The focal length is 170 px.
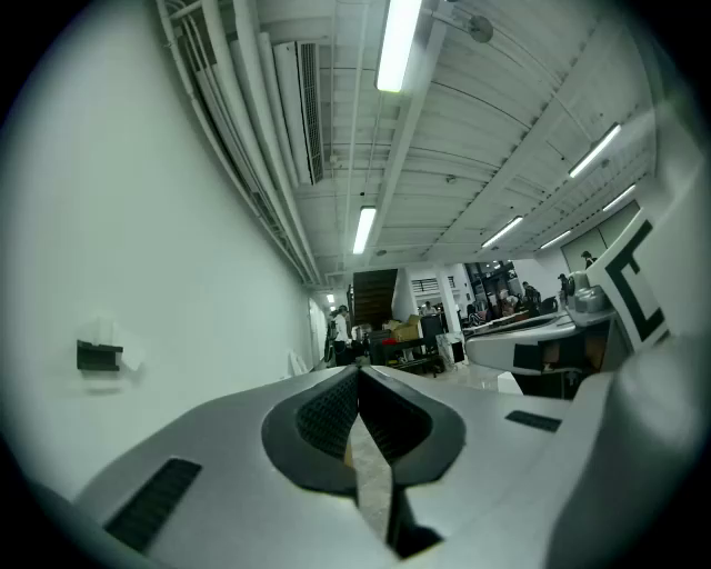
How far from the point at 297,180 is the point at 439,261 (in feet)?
12.59

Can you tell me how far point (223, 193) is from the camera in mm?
1137

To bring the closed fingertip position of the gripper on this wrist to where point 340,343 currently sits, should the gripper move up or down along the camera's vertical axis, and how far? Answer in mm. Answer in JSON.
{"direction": "down", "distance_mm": 1152}

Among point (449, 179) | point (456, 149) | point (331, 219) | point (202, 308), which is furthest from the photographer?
point (331, 219)

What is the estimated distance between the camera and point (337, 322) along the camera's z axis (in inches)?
131.95

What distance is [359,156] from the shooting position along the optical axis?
5.150 feet

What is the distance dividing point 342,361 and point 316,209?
2857mm

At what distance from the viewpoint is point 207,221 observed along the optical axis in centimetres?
95.2

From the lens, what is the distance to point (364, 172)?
5.890 feet

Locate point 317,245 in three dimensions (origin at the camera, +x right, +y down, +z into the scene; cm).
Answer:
(-77.9, -74.9, 316.4)

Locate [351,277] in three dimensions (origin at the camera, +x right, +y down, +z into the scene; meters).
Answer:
(-0.156, -0.172, 4.539)

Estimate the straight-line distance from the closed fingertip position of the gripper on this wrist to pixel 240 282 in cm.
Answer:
170.5

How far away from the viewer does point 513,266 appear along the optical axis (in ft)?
11.77

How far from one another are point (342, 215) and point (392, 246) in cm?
134.7

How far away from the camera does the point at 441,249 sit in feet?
12.60

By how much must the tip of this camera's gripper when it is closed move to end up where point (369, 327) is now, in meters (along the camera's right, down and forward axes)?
(0.344, 1.231, 4.719)

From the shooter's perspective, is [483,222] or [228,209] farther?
[483,222]

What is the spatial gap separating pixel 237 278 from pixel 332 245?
2106mm

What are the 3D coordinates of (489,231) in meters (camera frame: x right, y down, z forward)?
(3.133, -1.235, 3.303)

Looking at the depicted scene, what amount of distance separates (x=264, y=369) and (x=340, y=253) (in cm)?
265.9

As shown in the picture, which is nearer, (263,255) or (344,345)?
(263,255)

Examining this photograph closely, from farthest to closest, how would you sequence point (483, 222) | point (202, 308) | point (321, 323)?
point (321, 323) > point (483, 222) > point (202, 308)

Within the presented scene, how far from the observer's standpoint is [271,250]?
7.526 ft

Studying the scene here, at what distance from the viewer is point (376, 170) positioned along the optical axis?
1.78m

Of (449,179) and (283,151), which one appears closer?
(283,151)

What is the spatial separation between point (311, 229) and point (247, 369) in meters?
2.22

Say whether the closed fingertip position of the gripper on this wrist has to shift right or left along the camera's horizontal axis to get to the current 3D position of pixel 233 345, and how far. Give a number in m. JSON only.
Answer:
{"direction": "left", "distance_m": 1.010}
